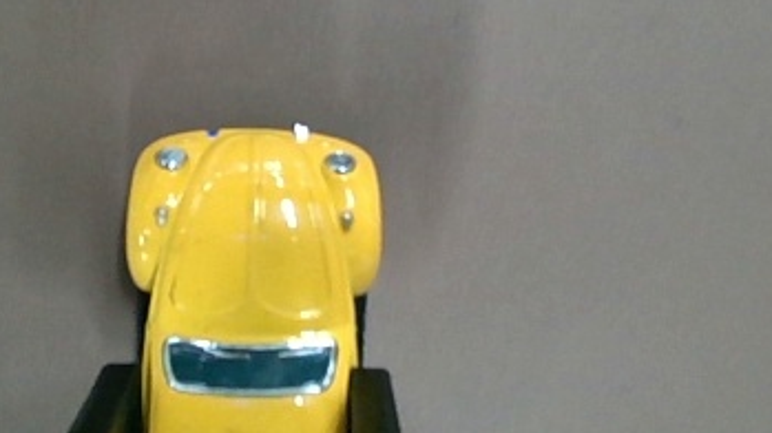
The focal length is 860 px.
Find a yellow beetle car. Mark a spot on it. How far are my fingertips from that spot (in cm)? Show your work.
Where the fingertips would meet: pixel (250, 416), depth ≈ 16.4 cm
Yellow beetle car: pixel (253, 224), depth ≈ 14.5 cm
Ahead = object depth - fingertip depth = 14.5 - 16.4 = -1.9 cm
Right of the fingertips ≈ 0.2 cm
Down from the fingertips ≈ -4.0 cm
Total distance = √(ahead² + right² + down²) = √((-1.9)² + 0.2² + (-4.0)²) = 4.4 cm
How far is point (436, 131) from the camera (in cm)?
17.8
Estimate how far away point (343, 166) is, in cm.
15.5
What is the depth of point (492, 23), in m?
0.176
